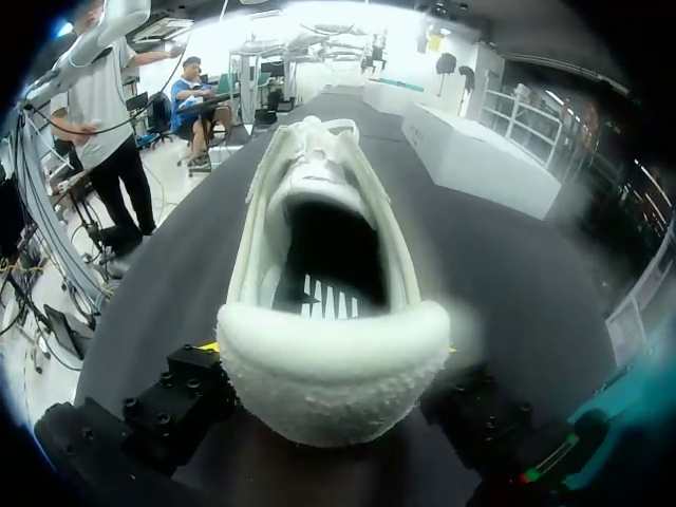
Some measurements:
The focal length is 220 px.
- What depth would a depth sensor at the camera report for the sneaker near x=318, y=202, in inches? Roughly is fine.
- 4 inches
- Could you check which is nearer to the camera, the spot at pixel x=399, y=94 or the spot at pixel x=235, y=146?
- The spot at pixel x=399, y=94
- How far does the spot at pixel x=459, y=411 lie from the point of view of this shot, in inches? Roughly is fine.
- 2 inches
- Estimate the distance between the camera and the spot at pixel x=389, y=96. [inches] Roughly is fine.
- 31 inches
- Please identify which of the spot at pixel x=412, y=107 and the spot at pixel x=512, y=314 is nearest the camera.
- The spot at pixel x=512, y=314
